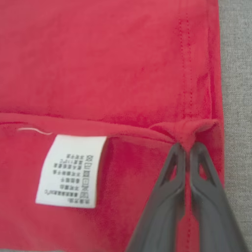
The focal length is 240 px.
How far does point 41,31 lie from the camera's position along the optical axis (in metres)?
0.178

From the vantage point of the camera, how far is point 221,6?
6.12 inches

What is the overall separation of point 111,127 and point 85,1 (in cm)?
9.7

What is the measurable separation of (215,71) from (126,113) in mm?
59

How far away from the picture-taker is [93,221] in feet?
0.406

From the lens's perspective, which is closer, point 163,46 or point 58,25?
point 163,46

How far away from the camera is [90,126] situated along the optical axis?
136 millimetres

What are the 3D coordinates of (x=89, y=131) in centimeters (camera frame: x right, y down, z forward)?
(-1.8, 0.3, 13.2)

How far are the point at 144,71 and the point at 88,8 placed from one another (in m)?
0.062

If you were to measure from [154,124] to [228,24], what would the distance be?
85mm

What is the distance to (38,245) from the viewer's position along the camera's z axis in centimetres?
13.5

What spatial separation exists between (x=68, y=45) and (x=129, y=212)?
0.369ft

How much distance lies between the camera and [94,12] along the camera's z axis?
0.565 ft

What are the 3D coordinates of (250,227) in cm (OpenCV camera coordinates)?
(6.2, 5.3, 10.7)

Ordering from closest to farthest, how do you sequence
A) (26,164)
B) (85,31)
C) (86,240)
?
(86,240), (26,164), (85,31)

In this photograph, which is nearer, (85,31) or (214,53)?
(214,53)

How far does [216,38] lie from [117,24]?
6.5cm

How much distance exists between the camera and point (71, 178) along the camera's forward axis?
113 millimetres

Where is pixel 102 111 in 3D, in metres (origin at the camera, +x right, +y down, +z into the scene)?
(-0.013, -0.008, 0.149)

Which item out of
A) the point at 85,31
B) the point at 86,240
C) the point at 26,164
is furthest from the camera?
the point at 85,31

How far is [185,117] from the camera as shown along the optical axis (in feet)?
0.427

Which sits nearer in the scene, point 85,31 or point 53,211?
point 53,211

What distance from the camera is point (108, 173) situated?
13.0 centimetres
